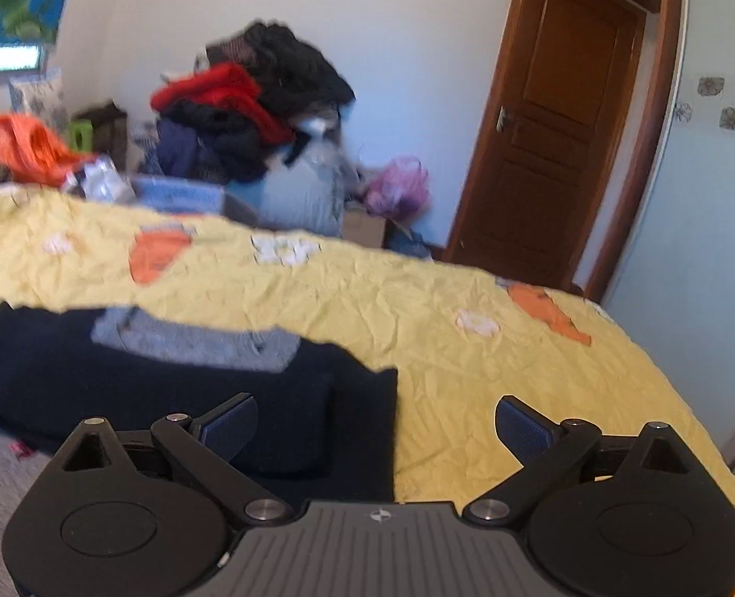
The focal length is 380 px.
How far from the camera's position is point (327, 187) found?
1.712 meters

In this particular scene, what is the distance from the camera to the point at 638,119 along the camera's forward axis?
68.10 inches

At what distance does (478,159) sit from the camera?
2066mm

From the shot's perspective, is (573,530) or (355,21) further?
(355,21)

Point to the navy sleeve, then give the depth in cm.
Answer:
[177,391], 25.3 cm

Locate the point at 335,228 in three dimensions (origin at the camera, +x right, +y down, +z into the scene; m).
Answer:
(-0.148, -0.328, 1.771)

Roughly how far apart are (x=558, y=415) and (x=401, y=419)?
169 mm

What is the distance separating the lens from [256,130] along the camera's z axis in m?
1.484

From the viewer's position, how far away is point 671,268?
0.843 meters

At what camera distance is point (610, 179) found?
2005 millimetres

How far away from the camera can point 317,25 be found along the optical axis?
5.880 feet

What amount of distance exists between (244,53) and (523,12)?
1.576 meters

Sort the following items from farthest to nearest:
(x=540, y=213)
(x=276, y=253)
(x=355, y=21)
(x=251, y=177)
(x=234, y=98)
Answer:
(x=540, y=213)
(x=355, y=21)
(x=251, y=177)
(x=234, y=98)
(x=276, y=253)

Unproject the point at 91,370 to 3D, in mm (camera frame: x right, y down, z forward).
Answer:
(-216, 54, 238)

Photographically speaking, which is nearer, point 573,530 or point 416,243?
point 573,530

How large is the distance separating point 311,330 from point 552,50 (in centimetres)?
231.0

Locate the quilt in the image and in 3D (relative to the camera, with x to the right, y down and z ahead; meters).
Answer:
[486, 354], at (0.136, 0.063, 0.421)

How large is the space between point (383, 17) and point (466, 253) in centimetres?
153.0

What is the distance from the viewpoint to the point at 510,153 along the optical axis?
2.022 m
